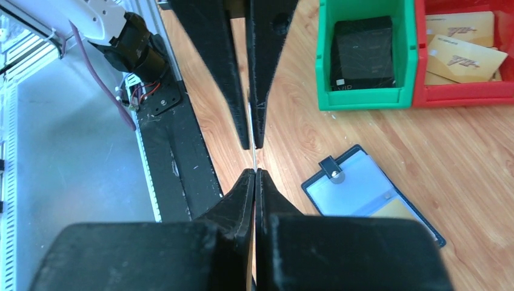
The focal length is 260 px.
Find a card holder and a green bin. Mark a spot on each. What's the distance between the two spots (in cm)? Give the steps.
Card holder: pixel (357, 192), depth ~ 34.5 cm
Green bin: pixel (359, 98), depth ~ 35.7 cm
Offset across the image ~ 12.7 cm
Depth offset = 35.7 - 34.5 = 1.2 cm
Distance = sqrt(offset across the image**2 + depth offset**2) = sqrt(12.7**2 + 1.2**2) = 12.8 cm
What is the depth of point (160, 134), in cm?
49.9
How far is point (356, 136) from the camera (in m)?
0.382
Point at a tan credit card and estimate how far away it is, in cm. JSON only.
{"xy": [466, 26], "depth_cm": 36.2}
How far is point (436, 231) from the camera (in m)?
0.313
